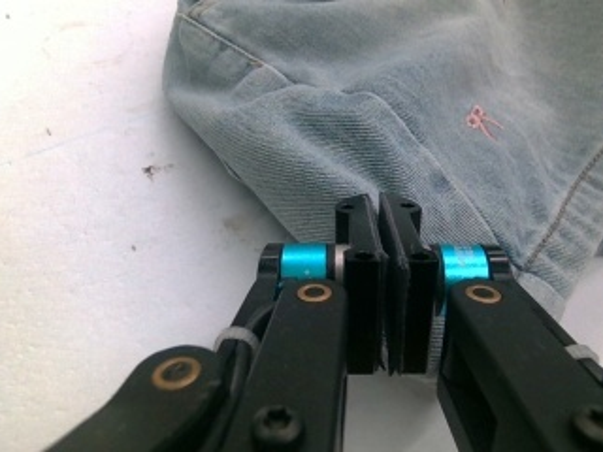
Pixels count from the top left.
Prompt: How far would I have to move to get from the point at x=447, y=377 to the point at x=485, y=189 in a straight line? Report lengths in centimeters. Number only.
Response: 9.3

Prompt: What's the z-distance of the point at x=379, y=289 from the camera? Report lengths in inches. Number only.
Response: 3.3

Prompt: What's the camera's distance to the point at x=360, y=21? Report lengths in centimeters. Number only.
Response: 18.3

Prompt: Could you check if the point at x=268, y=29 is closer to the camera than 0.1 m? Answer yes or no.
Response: No

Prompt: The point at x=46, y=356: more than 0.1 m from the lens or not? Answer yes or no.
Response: Yes

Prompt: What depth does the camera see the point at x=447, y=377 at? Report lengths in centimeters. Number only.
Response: 7.8

